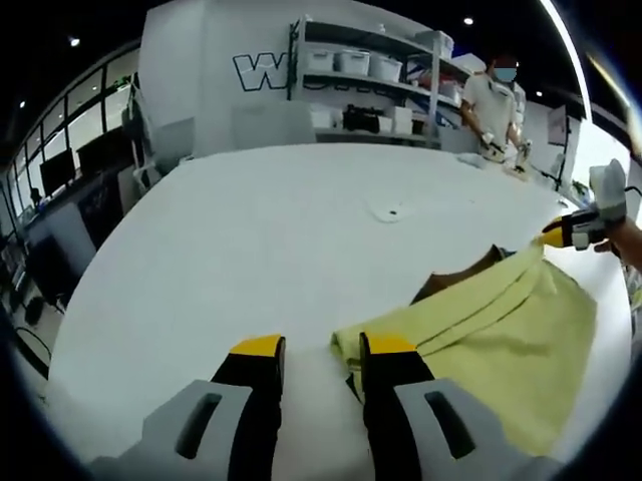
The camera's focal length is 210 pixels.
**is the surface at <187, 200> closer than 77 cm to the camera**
Yes.

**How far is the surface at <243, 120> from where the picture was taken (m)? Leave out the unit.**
0.890

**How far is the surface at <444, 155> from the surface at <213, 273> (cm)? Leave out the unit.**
102.3

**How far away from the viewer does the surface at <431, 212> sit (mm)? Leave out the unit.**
307

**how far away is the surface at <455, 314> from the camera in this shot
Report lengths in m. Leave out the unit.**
0.141

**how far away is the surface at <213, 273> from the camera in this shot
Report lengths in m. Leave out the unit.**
0.188

